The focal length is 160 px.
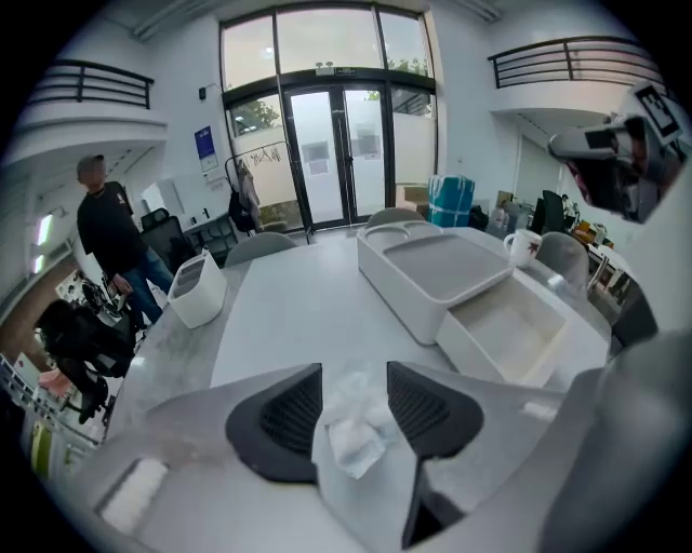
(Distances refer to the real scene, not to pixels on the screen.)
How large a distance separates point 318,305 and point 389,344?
146 mm

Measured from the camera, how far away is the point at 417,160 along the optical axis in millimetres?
2313

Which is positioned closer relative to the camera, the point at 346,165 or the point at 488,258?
the point at 488,258

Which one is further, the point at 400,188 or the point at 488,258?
the point at 400,188

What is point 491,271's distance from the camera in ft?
0.64

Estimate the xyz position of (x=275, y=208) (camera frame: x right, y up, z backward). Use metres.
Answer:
(-1.235, 1.196, -2.401)

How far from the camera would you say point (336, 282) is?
0.35m

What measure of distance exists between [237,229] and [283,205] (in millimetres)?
836

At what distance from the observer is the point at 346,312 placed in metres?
0.28

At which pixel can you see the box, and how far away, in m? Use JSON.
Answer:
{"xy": [406, 297], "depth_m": 0.210}

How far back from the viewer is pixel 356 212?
2736 mm

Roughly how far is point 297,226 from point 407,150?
225.9 centimetres

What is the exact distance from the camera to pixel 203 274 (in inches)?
11.36

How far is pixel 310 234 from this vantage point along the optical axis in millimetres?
2629

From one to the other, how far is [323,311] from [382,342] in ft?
0.38

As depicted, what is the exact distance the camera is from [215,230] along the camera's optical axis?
2.03m

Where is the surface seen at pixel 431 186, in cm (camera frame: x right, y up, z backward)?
(104.8, 124.0, -180.7)
